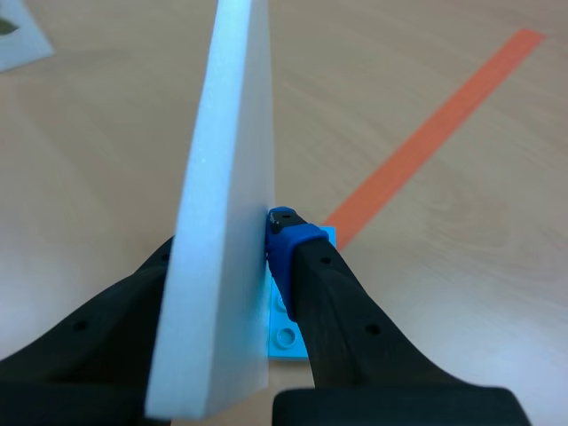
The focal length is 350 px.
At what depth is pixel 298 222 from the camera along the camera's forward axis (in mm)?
114

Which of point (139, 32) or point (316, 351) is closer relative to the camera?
point (316, 351)

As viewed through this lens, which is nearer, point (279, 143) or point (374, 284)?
point (374, 284)

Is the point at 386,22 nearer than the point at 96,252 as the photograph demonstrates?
No

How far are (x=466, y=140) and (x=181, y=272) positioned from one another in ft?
0.72

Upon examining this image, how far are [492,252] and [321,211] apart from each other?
96mm

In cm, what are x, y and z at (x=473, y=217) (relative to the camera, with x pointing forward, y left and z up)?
(19.8, -10.6, -0.4)

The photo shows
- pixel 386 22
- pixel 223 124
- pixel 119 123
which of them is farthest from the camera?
pixel 386 22

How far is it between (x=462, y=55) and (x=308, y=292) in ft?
0.86

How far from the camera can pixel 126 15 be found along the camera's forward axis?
33.3cm

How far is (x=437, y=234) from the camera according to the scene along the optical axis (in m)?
0.20

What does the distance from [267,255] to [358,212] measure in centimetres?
10.1

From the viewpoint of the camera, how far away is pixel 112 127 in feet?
0.85

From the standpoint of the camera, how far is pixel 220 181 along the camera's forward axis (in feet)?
0.22

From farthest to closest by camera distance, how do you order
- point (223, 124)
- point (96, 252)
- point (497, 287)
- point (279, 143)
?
1. point (279, 143)
2. point (96, 252)
3. point (497, 287)
4. point (223, 124)

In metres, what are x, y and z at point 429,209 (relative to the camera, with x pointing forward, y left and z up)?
(0.203, -0.082, 0.001)

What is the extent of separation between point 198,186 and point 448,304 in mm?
156

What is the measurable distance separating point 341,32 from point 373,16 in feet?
0.12

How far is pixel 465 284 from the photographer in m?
0.18

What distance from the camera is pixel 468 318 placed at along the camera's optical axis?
6.76 inches

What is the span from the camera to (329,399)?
0.05 meters

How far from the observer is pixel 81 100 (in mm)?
277

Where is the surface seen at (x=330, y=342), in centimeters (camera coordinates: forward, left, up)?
(7.4, -0.9, -2.8)
